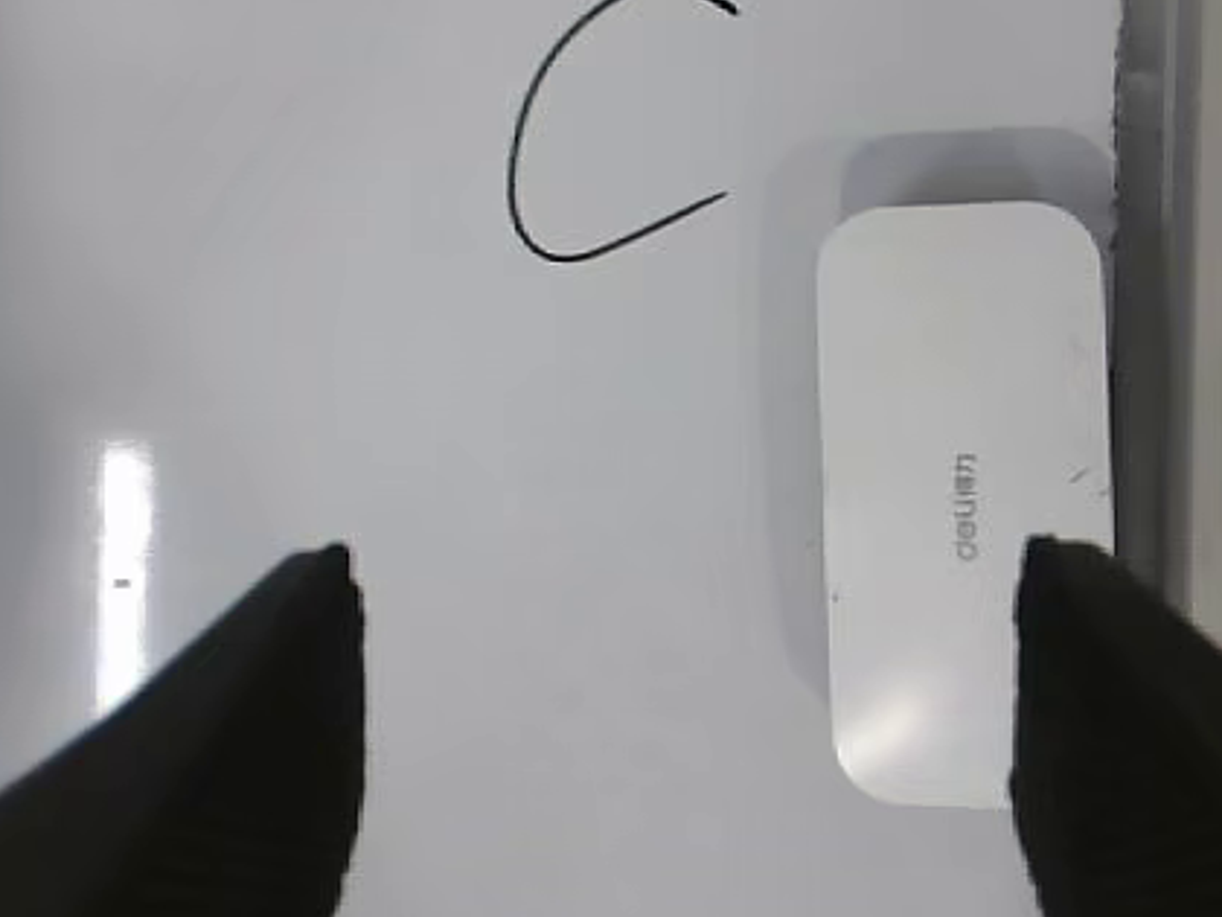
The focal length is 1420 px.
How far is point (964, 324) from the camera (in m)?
0.324
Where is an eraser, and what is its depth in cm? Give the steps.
Position in the image: (958, 502)
Opposite edges: (958, 205), (972, 807)
Apparent size = √((972 - 958)² + (807 - 205)²) = 602 px
Real size ≈ 13.9 cm
Distance = focal length × real size / apparent size = 1420 × 13.9 / 602 = 32.8 cm
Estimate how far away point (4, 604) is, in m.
0.380
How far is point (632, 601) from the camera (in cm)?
35.0
